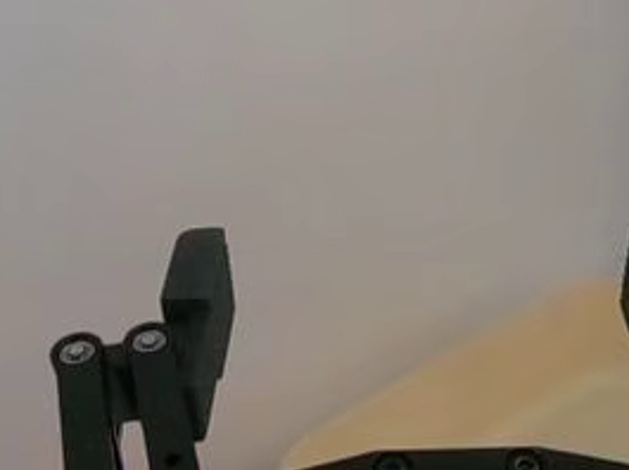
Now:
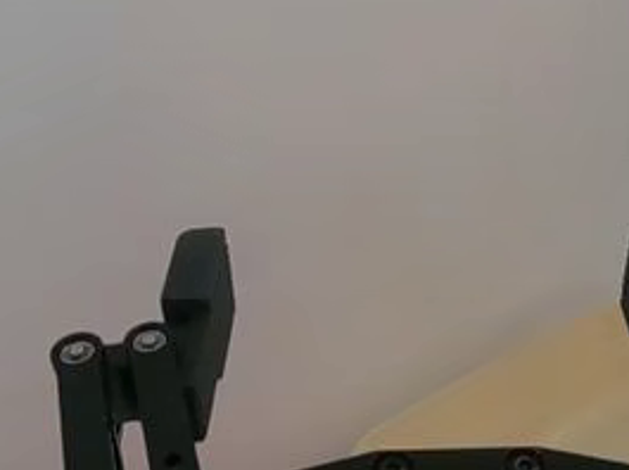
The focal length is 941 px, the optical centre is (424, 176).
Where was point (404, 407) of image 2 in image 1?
[340, 410]
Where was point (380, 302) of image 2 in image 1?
[313, 302]
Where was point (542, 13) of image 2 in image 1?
out of view
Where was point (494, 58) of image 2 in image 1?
[431, 45]
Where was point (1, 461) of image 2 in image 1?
out of view
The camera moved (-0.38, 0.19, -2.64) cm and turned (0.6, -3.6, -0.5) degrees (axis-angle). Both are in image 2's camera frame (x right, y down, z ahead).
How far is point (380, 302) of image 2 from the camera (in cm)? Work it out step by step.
Same point in image 1: (313, 302)
Lens distortion: small
Without the rotation = (313, 302) rotated by (-0.6, 3.6, 0.5) degrees = (371, 311)
Parallax in x = 371 − 380 = -9 px, too small to triangulate
Depth ≈ 59.5 cm
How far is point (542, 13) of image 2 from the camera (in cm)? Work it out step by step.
Same point in image 1: out of view, so can't triangulate
Depth ≈ 65.9 cm
